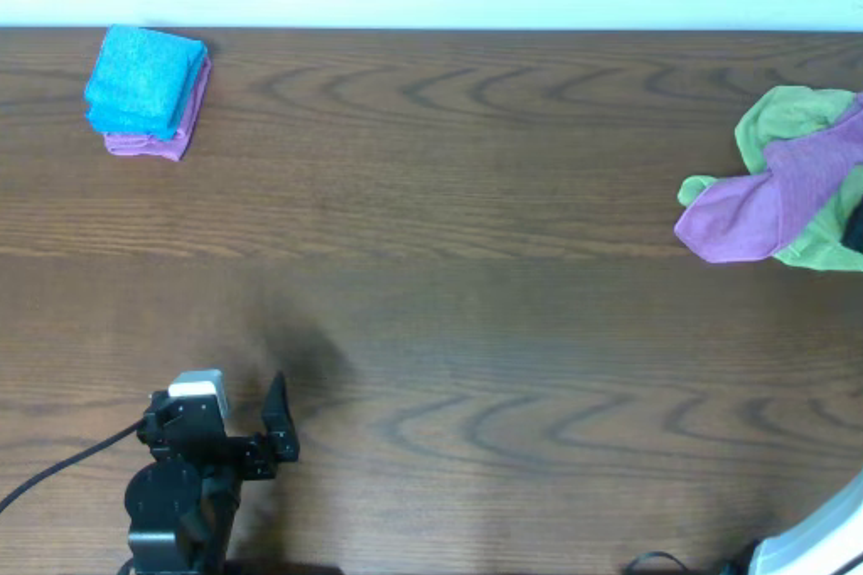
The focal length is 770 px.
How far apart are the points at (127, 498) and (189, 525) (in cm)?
5.1
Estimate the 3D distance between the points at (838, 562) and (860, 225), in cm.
39.8
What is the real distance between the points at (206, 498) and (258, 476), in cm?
12.8
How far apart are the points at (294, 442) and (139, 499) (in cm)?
17.5
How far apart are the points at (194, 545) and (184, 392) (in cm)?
19.7
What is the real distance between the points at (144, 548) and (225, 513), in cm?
10.3
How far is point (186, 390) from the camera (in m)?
0.770
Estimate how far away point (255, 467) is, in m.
0.721
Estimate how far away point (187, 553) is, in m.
0.596
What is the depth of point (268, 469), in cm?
72.3
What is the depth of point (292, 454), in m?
0.741
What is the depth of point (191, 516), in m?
0.587
